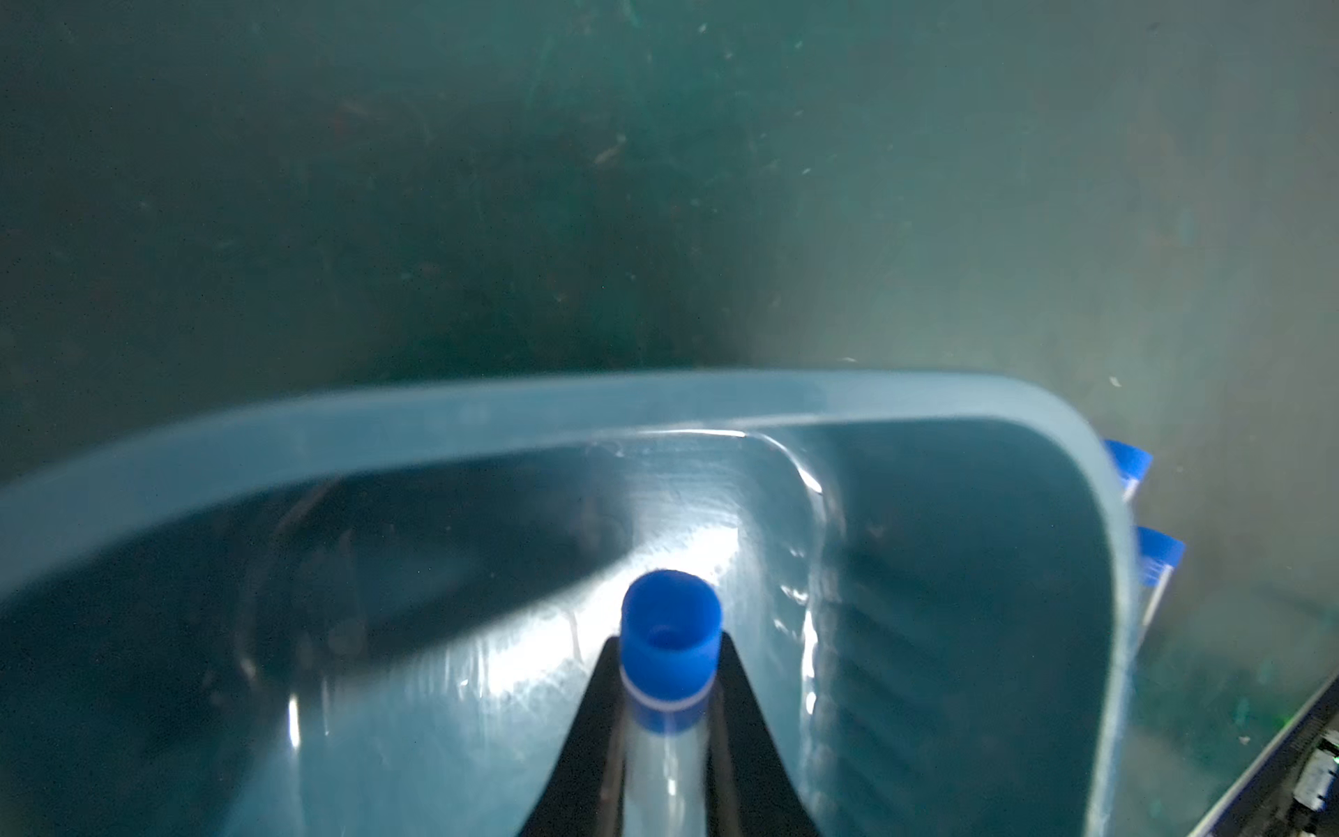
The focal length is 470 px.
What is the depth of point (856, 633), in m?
0.127
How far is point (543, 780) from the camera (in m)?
0.115
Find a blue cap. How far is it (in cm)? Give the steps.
Location: (671, 605)
Opposite edges: (620, 638), (719, 644)
Span in the image = sqrt((719 - 620)**2 + (644 - 638)**2) = 99 px
True span ~ 1.4 cm
Depth = focal length * true span / span in the image = 470 * 1.4 / 99 = 6.6 cm
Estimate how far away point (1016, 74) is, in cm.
14.1
